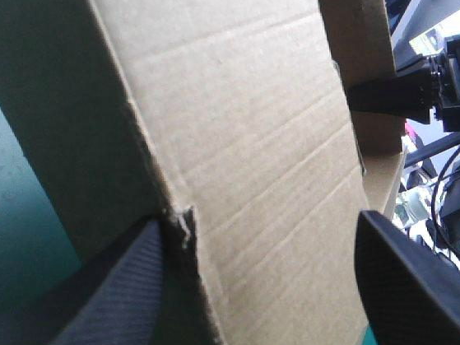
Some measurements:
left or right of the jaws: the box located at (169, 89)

left

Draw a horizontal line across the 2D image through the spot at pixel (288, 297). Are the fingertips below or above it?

above

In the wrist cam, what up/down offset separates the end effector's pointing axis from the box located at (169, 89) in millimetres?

up 43

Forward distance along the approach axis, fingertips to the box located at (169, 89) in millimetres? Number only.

13

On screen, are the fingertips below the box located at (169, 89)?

yes

